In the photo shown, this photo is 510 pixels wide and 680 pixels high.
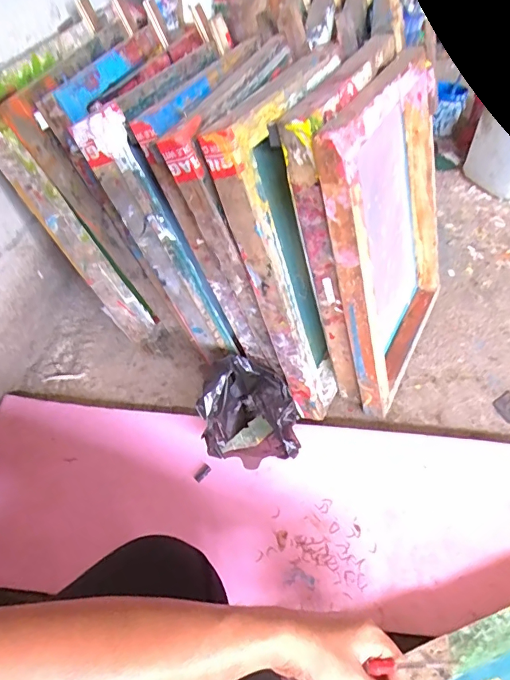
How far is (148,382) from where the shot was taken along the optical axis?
2.575 ft

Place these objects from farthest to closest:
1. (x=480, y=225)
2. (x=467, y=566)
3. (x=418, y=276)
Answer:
(x=480, y=225)
(x=418, y=276)
(x=467, y=566)

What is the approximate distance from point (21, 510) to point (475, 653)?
0.59m

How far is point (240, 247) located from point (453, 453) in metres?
0.44

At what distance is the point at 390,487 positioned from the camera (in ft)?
2.14

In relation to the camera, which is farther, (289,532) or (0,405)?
(0,405)

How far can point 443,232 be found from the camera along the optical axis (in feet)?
3.48

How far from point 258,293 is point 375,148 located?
25.7 centimetres

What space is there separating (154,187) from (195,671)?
19.69 inches

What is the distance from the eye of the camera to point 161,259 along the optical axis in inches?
23.23

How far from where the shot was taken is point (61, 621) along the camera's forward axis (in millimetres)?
325

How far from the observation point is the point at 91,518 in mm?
620

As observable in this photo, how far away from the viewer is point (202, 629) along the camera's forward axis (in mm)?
367

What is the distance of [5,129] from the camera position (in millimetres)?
539

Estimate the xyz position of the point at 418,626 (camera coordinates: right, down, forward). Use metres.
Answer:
(0.193, 0.339, 0.533)

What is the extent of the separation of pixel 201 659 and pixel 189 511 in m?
0.27

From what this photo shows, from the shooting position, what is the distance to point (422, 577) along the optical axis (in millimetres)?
572

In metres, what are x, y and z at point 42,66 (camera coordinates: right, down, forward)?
(-0.300, -0.386, 0.636)

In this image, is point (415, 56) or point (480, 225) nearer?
point (415, 56)

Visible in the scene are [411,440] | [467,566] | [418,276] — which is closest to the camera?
[467,566]

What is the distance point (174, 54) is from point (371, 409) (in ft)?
2.04

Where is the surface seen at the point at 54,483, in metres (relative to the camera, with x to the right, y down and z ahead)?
(-0.287, 0.205, 0.644)
